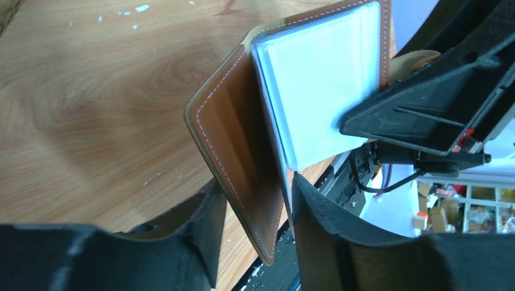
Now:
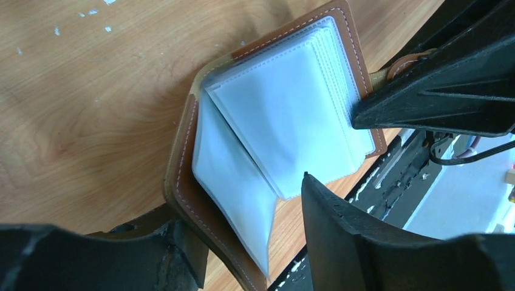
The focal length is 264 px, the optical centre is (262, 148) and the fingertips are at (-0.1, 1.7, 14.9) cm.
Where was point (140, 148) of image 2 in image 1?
[141, 121]
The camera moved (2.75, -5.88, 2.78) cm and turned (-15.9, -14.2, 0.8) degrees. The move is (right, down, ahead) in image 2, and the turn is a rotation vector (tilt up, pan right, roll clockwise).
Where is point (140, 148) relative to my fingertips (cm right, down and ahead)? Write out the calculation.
Match in image 1: (141, 121)
Lens distortion: small
Corrected for the turn = (141, 121) rotated by (15.9, 14.2, -0.8) degrees = (208, 49)
Shift in y = 49 − 148 = -99 px
Pixels from centre = 49 − 148 = -99 px
Depth = (focal length × move down − pixels from centre × move ahead) ÷ shift = (264 × (-5.88) − (-99) × 2.78) ÷ (-99) = (-1552.32 − (-275.22)) ÷ (-99) = -1277.1 ÷ (-99) = 12.9 cm
Right of the camera = (x − centre x) × depth ÷ focal length = (140 − 262) × 12.9 ÷ 264 = -6.0 cm
Down from the camera = (y − centre y) × depth ÷ focal length = (148 − 148) × 12.9 ÷ 264 = 0.0 cm
Offset = (right, down, depth) − fingertips = (-6.0, 0.0, 12.9) − (-0.1, 1.7, 14.9) = (-5.9, -1.7, -2.0) cm
Would the fingertips close on that exact spot? no
